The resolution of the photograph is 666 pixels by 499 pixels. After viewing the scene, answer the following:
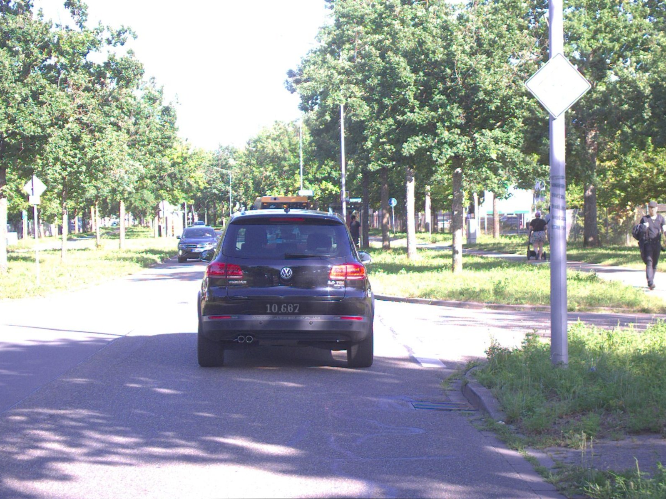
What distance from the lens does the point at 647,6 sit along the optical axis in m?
51.3

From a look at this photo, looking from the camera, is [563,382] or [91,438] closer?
[91,438]

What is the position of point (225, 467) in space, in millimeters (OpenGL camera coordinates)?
(-679, -1374, -9056)

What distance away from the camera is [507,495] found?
26.8 ft

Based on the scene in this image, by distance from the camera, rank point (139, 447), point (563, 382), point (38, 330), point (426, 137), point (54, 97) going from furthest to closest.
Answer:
point (54, 97) > point (426, 137) > point (38, 330) > point (563, 382) > point (139, 447)

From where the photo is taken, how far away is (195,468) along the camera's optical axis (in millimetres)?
8940

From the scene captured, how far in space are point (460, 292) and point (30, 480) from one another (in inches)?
785

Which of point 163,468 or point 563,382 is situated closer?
point 163,468

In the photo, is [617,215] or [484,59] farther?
[617,215]

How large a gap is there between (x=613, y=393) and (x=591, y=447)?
1.56 m

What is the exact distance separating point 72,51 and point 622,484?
35.2 metres

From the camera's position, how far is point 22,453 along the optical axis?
376 inches

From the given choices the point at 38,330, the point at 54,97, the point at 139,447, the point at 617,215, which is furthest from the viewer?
the point at 617,215

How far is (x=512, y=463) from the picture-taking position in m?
9.34

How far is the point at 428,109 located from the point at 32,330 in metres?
15.7

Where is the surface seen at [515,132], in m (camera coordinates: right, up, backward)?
(4.28, 2.73, -33.56)

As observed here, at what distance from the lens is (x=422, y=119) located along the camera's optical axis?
3387 cm

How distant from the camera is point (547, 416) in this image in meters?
10.4

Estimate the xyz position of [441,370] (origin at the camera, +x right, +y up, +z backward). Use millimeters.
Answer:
(1133, -1264, -14951)

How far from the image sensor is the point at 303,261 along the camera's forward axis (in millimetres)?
13832

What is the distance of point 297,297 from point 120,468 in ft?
16.4

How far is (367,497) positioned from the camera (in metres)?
8.09

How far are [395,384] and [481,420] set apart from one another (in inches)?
91.3
